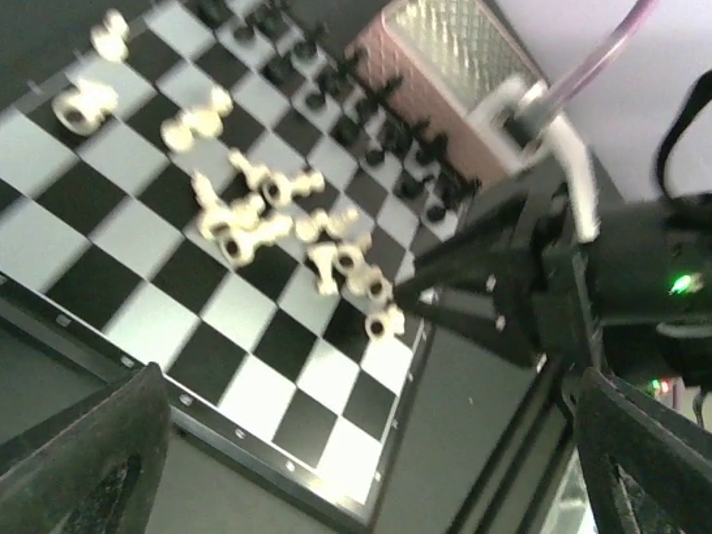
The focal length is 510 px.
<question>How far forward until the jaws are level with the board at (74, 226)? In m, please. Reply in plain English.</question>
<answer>0.138 metres in the pointing direction.</answer>
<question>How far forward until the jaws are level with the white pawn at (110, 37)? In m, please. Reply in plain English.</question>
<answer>0.222 metres in the pointing direction.</answer>
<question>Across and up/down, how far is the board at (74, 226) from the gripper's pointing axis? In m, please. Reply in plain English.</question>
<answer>It's 0.140 metres to the left and 0.031 metres down.</answer>
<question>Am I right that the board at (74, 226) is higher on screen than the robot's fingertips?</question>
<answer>Yes.</answer>
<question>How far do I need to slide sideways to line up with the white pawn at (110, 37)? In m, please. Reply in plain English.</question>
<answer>From here, 0.148 metres to the left.</answer>
